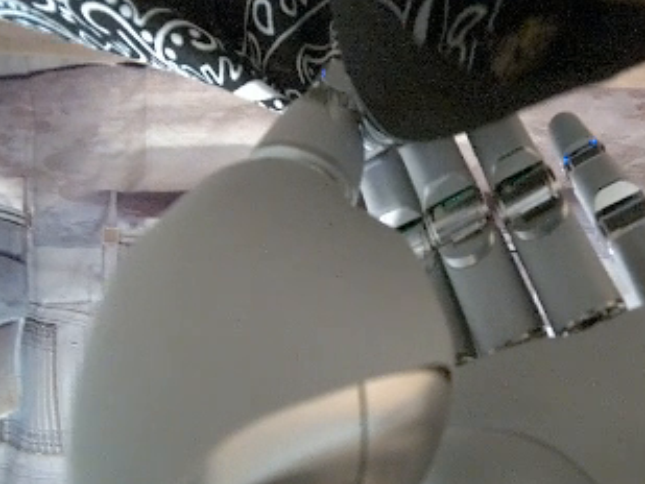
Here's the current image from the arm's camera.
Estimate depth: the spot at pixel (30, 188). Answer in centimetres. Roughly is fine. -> about 85 centimeters
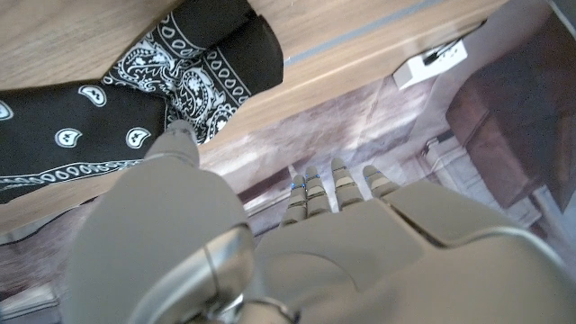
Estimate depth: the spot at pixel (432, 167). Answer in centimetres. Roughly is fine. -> about 50 centimeters
